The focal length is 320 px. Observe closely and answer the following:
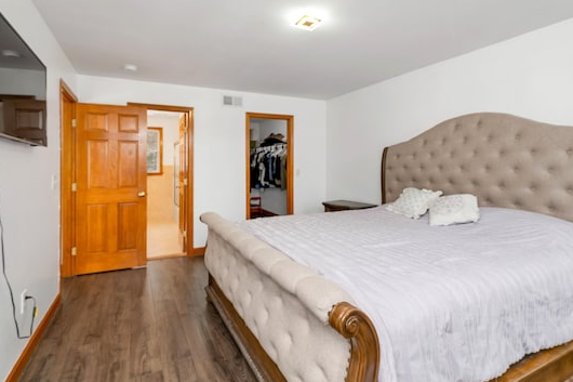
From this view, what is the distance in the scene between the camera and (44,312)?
236cm

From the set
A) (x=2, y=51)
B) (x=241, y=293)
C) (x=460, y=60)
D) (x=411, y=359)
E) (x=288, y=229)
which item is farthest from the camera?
(x=460, y=60)

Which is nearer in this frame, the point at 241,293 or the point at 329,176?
the point at 241,293

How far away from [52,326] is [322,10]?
10.1ft

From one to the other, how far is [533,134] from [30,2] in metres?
3.74

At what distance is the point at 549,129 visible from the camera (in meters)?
2.42

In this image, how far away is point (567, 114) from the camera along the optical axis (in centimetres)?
239

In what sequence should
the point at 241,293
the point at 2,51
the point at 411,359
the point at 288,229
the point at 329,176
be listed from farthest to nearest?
the point at 329,176 > the point at 288,229 > the point at 241,293 > the point at 2,51 > the point at 411,359

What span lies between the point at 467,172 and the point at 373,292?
2.24 meters

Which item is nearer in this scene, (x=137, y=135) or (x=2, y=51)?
(x=2, y=51)

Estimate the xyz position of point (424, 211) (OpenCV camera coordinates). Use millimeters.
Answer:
(1237, 183, 2865)

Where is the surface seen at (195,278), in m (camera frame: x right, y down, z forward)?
(-1.00, 0.95, 3.44)

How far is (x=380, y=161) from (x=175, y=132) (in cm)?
481

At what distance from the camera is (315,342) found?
1.23m

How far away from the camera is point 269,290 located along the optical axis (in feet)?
5.37

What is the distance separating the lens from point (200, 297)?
9.69ft

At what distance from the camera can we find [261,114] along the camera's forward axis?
473cm

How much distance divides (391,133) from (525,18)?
170 centimetres

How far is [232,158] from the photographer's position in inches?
180

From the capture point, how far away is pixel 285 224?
8.41 ft

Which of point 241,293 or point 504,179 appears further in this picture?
point 504,179

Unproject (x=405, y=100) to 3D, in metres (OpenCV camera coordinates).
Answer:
(1.39, -1.06, 3.69)

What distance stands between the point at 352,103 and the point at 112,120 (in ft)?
10.4
